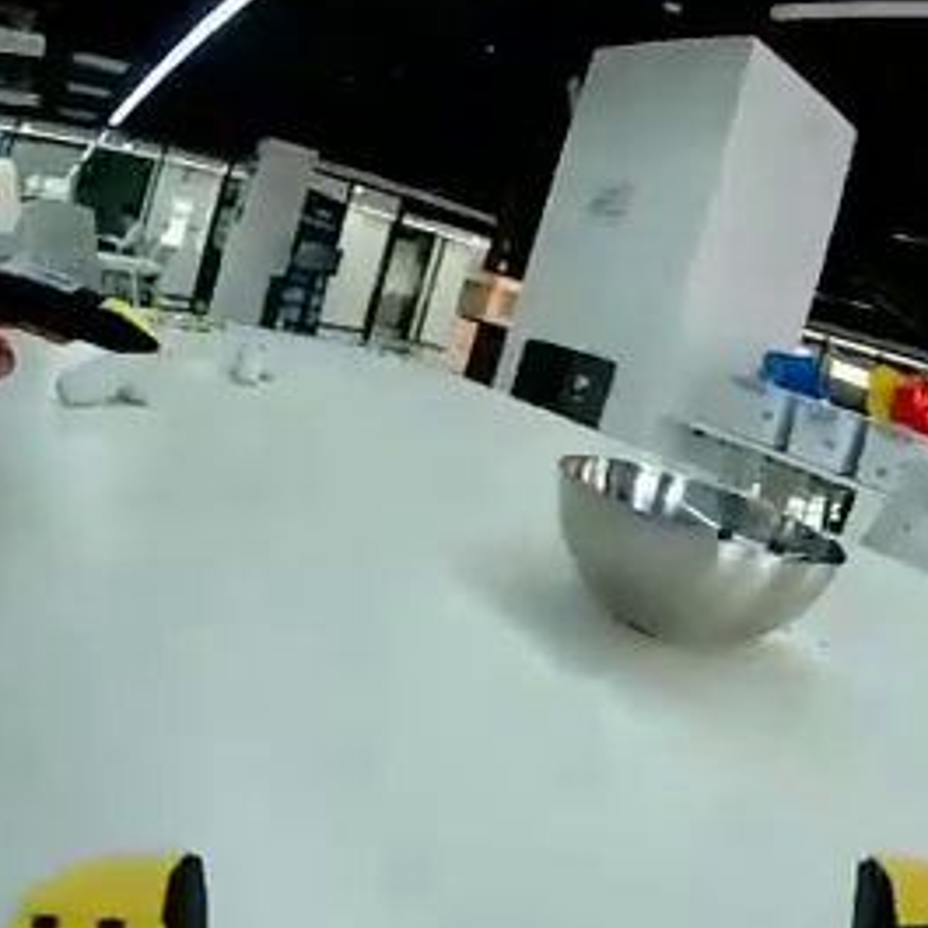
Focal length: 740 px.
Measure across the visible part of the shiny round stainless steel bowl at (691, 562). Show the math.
Physical size ~ 16.7 cm
Edges: (560, 516), (811, 605)
Size in pixels = sqrt((811 - 560)**2 + (605 - 516)**2) = 266 px
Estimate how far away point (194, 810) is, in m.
0.209
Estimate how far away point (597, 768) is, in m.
0.307
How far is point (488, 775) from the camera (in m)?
0.282
